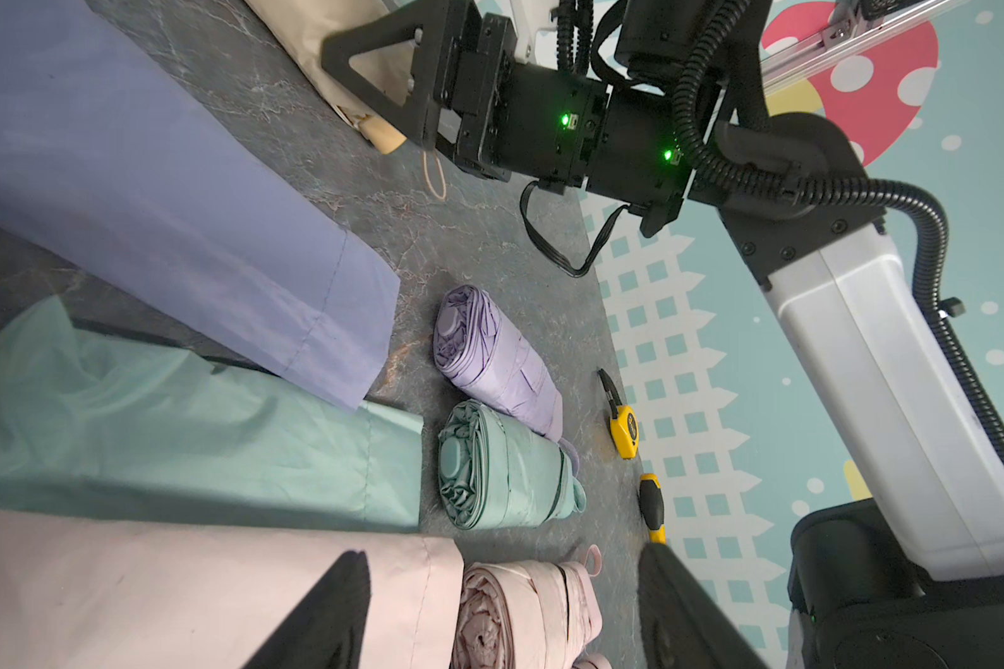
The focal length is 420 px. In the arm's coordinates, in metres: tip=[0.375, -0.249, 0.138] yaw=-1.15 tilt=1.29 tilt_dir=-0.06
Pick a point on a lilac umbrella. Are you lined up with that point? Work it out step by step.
Lilac umbrella: pixel (487, 358)
Where the gripper would land if lowered straight down: (247, 589)
Offset right in the image: about 0.120 m
Offset up in the image: about 0.133 m
Image right, in the arm's axes = (cos(yaw), sin(yaw)) = (cos(-1.15), sin(-1.15)) = (0.408, -0.913)
Image up, in the arm's axes = (-sin(yaw), cos(yaw)) = (0.913, 0.408)
Move = offset right * image right + offset up * image up = 0.120 * (0.408, -0.913) + 0.133 * (0.913, 0.408) = (0.170, -0.055) m
New position = tip + move = (0.375, -0.249) + (0.170, -0.055) = (0.545, -0.304) m
Distance to move = sqrt(0.170^2 + (-0.055)^2) = 0.179 m
Lined up (within 0.02 m)? 0.179 >= 0.02, so no
